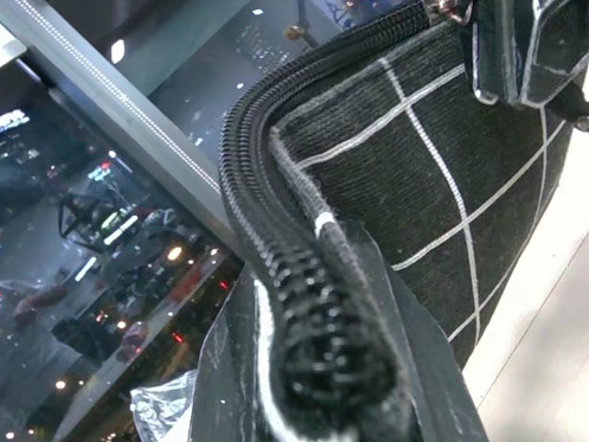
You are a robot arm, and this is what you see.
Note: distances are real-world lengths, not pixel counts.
Q1. What's the length of the vector from point (561, 1) to point (492, 76)?
A1. 22 millimeters.

Q2. Tell me how far it is between point (404, 21) and point (548, 97).
1) 20 millimeters 2) 10 millimeters 3) 40 millimeters
A2. 3

Q3. Which is nearer to us in this shot, point (404, 21) or point (61, 19)?
1) point (61, 19) 2) point (404, 21)
A3. 2

Q4. Distance of point (561, 1) from the lens?
1) 59 millimeters 2) 98 millimeters
A4. 2

Q5. Depth of point (51, 18) from the viewer?
1) 184 millimeters 2) 755 millimeters 3) 373 millimeters
A5. 2

Q6. Say which is more distant from the camera: point (492, 76) or point (538, 343).
1) point (538, 343) 2) point (492, 76)
A6. 1

Q7. How far from the camera would you say point (548, 97) is?
1) 116 millimeters 2) 37 millimeters 3) 65 millimeters
A7. 1

